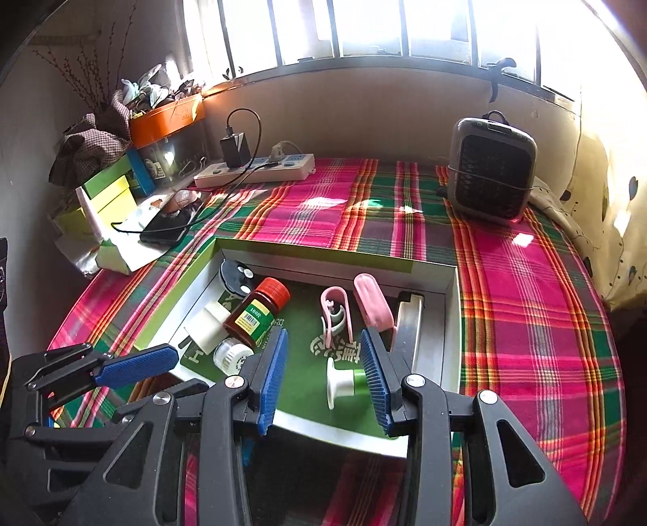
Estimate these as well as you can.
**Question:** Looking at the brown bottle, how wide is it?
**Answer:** About 2.9 cm, judging by the image.

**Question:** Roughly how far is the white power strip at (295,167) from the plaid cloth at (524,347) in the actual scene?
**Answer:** Just about 41.4 cm.

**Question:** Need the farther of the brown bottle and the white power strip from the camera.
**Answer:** I think the white power strip.

